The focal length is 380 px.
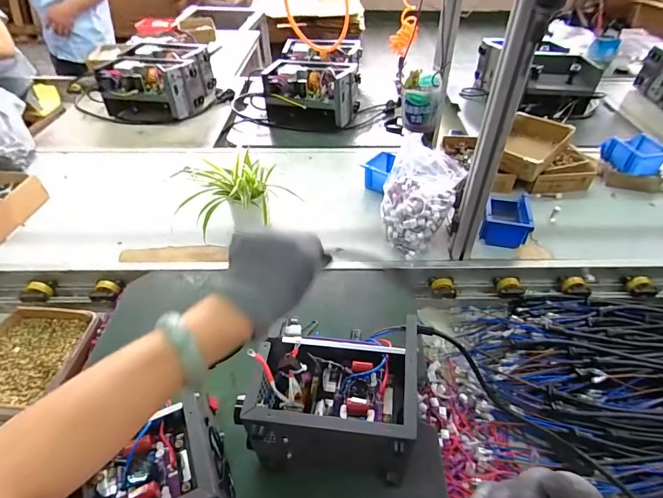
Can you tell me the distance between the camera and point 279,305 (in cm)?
37.5

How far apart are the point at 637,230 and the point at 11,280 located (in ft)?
5.153

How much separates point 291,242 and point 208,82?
1.433 metres

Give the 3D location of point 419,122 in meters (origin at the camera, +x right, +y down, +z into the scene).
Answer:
(0.137, -0.192, 0.594)

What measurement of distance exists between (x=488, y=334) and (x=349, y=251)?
1.148ft

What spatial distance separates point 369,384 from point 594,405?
44.9 centimetres

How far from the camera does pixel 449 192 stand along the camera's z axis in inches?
32.74

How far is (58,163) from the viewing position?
3.942 ft

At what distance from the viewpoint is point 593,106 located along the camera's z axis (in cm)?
135.3

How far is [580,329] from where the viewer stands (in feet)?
2.421

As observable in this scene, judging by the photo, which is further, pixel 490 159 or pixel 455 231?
pixel 455 231

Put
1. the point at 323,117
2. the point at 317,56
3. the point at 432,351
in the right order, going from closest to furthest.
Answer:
the point at 432,351
the point at 323,117
the point at 317,56

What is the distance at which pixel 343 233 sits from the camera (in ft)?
2.911

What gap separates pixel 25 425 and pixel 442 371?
2.162ft

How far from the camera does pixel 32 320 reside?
821 mm

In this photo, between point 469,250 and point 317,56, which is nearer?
point 469,250

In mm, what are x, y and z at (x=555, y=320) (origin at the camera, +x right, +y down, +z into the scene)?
(468, 151, 769)

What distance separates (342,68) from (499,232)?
2.510 feet

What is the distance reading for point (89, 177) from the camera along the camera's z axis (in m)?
1.148

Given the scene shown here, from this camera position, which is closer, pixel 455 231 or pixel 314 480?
pixel 314 480

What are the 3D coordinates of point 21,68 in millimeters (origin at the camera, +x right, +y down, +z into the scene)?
(-1380, -801, 1841)

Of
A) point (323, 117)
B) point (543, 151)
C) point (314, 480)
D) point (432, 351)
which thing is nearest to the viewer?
point (314, 480)

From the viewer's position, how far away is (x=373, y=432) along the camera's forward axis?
441mm
